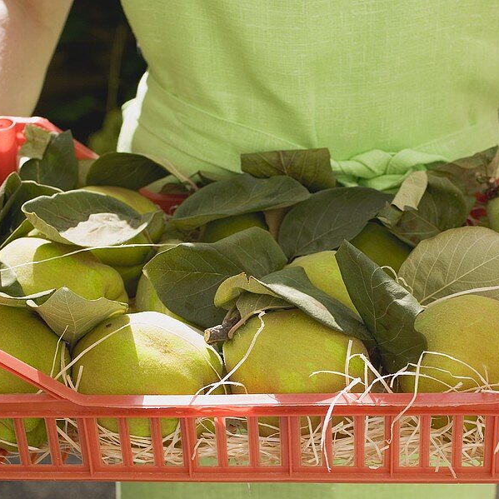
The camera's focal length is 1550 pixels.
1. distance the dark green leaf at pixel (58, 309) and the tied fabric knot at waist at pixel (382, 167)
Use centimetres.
about 32.8 cm
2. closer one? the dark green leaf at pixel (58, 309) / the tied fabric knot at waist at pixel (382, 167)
the dark green leaf
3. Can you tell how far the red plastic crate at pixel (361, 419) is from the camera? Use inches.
about 36.5 in
